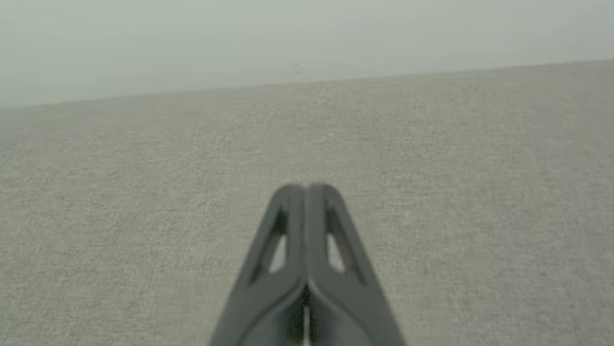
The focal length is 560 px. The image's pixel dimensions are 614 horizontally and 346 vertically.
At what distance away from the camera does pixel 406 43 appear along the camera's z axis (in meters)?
0.650

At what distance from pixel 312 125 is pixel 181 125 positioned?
0.114m

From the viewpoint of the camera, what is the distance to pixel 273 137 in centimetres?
42.7

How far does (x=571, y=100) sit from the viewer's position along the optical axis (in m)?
0.420

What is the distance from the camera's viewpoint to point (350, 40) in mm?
657

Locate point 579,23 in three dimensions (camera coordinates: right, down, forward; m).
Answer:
(0.301, -0.166, 0.614)

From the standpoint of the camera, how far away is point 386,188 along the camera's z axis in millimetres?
353

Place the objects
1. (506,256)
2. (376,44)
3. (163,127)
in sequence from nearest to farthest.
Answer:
1. (506,256)
2. (163,127)
3. (376,44)

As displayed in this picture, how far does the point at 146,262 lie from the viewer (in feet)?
1.065

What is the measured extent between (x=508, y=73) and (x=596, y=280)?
0.251 meters

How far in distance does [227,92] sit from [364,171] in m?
0.200

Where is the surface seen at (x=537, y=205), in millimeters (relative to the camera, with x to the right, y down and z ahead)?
(133, 19, 322)

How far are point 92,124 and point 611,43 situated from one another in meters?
0.558

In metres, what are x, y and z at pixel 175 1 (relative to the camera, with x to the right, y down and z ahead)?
(-0.156, -0.202, 0.653)

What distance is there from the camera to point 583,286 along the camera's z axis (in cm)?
27.3

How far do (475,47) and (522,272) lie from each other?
41.9 centimetres

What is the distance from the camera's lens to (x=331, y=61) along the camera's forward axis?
67.5 cm

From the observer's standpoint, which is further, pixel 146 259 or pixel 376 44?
pixel 376 44

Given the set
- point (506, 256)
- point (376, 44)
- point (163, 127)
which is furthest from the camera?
point (376, 44)

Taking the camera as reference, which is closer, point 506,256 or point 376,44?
point 506,256

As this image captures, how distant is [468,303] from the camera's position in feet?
0.895

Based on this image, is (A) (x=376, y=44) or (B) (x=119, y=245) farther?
(A) (x=376, y=44)

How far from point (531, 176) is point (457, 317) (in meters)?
0.123
